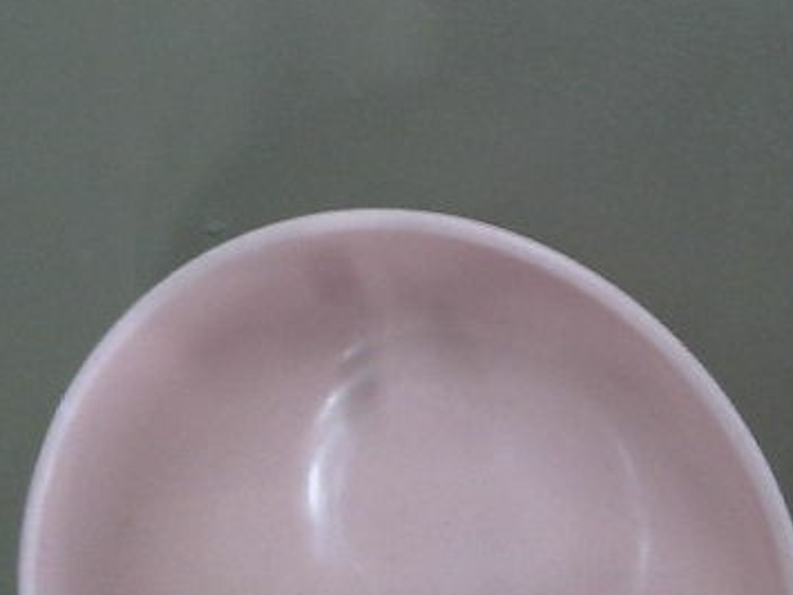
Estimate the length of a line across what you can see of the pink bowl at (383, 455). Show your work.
Real size ≈ 12.3 cm
Edges: (41, 455), (760, 455)
Apparent size = 760 - 41 = 719 px
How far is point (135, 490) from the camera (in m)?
0.196
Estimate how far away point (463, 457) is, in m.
0.220
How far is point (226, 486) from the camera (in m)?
0.213
